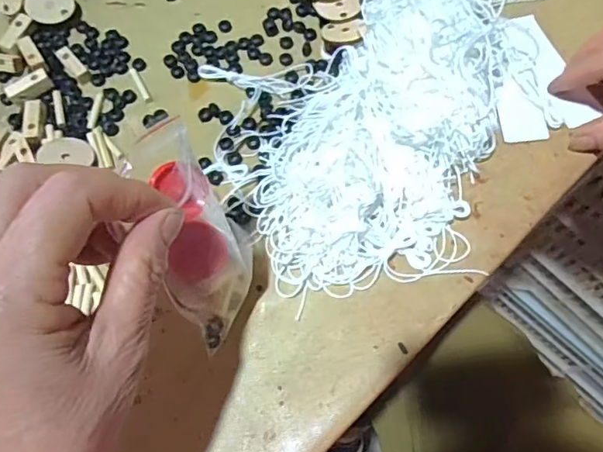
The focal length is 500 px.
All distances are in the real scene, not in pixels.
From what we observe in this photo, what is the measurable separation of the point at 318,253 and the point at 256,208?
51 mm

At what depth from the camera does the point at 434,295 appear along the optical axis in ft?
0.995

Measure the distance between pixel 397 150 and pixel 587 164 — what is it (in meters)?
0.126

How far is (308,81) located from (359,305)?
0.548 feet

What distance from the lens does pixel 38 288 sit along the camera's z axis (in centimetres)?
16.0

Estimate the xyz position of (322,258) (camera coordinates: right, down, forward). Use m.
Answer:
(0.014, 0.021, 0.314)

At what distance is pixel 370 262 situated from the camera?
12.15 inches

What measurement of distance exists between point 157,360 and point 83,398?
13.7cm

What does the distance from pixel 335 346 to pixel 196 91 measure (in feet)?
0.693

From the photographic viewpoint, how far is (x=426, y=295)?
11.95 inches

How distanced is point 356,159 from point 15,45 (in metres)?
0.272

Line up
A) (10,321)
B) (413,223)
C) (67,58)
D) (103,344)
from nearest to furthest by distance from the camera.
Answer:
(10,321), (103,344), (413,223), (67,58)

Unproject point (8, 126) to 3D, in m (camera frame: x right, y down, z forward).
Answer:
(-0.206, -0.069, 0.369)

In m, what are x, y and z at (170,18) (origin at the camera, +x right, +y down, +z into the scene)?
(-0.101, -0.160, 0.406)

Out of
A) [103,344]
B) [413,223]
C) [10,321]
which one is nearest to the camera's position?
[10,321]

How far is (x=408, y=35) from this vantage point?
0.330 metres

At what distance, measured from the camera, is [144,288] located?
0.195 meters

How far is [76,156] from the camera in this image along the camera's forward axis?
34.5 centimetres

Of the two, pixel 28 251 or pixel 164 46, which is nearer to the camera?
pixel 28 251

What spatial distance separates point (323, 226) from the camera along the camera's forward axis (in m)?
0.313

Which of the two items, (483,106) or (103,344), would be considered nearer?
(103,344)

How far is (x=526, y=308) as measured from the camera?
2.496 ft

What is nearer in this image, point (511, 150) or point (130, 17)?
point (511, 150)
